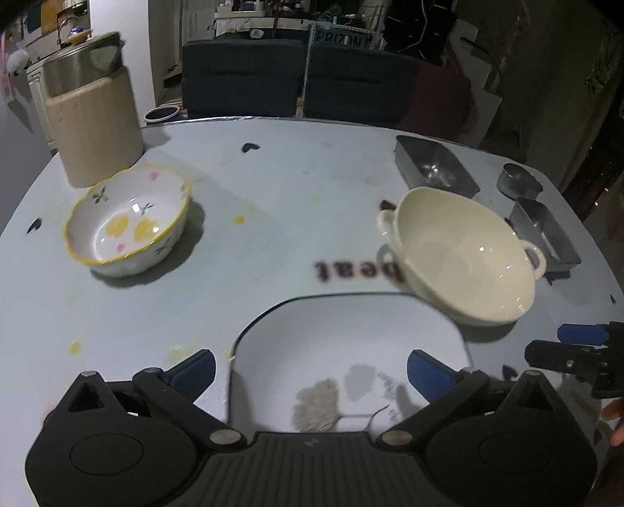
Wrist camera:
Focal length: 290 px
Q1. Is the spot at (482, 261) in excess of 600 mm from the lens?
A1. no

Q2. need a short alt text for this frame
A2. Bowls, a plate, metal tins and a canister on a white table, seen from a gripper camera.

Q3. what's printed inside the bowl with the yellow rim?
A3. yellow lemons and green leaves

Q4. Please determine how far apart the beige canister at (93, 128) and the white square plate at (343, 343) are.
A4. 406 mm

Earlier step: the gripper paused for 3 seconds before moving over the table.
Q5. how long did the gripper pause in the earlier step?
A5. It paused for 3 seconds.

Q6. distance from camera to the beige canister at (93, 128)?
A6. 263 mm

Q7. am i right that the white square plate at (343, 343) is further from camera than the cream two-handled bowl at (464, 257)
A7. no

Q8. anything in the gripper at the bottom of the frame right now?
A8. No, its jaws are open with nothing between them.

